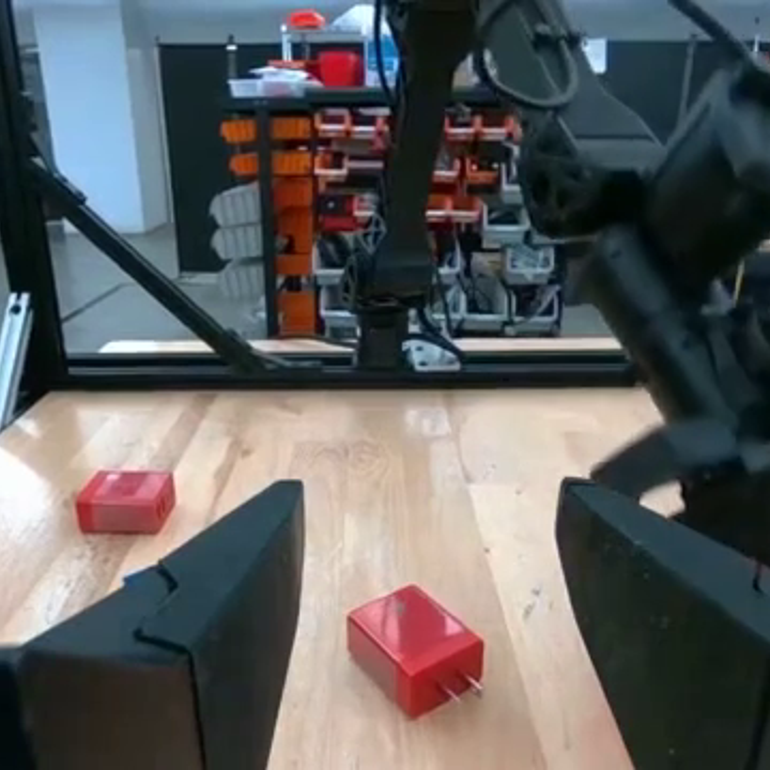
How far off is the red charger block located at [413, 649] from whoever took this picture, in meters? That's 0.333m.
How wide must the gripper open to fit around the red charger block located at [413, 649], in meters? My estimate is 0.062m.
